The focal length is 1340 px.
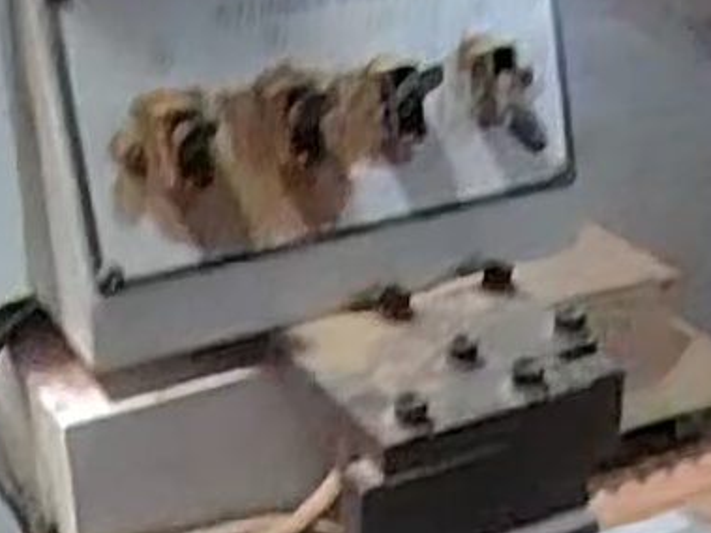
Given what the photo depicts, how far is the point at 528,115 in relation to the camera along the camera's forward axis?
0.565m

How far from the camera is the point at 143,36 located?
1.631ft

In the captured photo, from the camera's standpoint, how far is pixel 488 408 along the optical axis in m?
0.489

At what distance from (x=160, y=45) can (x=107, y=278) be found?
90mm

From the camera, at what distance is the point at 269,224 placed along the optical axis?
0.560 metres

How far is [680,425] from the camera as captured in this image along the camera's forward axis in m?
2.485

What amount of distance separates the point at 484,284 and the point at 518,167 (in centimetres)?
5.2

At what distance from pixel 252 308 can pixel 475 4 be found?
0.154 metres

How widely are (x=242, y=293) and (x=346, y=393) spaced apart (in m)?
0.061

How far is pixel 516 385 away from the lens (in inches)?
19.48

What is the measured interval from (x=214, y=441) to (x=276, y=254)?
85 millimetres

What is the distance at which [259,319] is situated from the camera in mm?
539

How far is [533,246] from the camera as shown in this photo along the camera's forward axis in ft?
1.930

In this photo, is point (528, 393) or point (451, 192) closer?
point (528, 393)

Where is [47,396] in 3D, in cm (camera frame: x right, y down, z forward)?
(-12.2, 5.1, 52.1)

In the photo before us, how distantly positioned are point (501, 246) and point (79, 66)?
0.642 ft

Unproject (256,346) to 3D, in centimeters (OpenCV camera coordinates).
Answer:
(-4.1, 3.3, 54.4)

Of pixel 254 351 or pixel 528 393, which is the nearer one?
pixel 528 393

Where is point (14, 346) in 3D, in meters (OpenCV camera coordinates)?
(-0.143, 0.033, 0.554)

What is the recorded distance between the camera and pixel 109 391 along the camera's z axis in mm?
523
